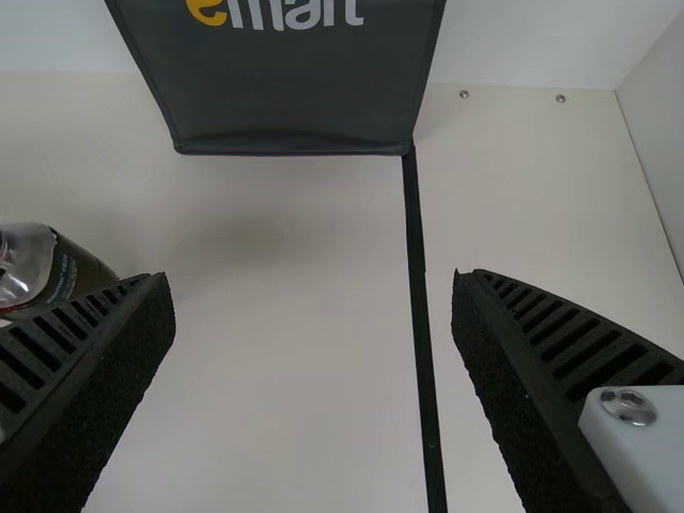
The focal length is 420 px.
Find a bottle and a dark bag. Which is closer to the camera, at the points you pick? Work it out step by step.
Bottle: pixel (46, 269), depth ≈ 31.2 cm
Dark bag: pixel (250, 77), depth ≈ 41.5 cm
Depths: 31.2 < 41.5
Answer: bottle
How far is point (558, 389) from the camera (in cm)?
7.2
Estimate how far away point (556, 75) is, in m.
0.584
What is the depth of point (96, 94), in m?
0.562
